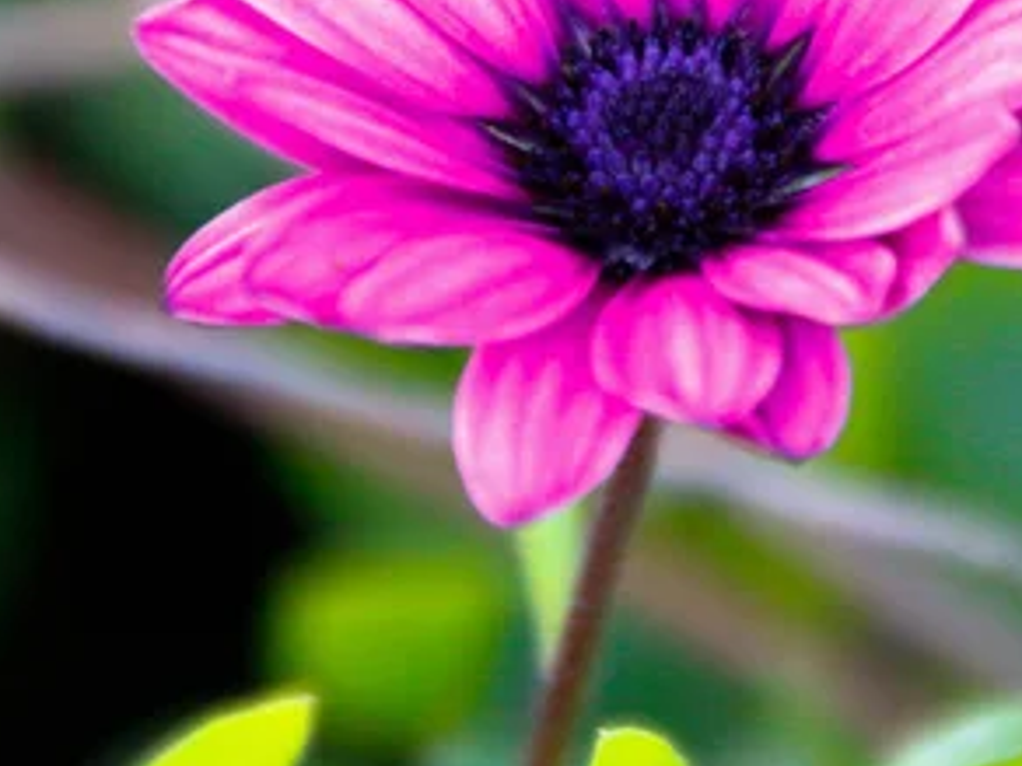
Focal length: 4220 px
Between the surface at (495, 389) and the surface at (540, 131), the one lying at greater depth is the surface at (540, 131).
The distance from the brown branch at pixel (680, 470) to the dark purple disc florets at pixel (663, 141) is 52mm.
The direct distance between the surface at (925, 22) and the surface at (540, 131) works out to 30mm.
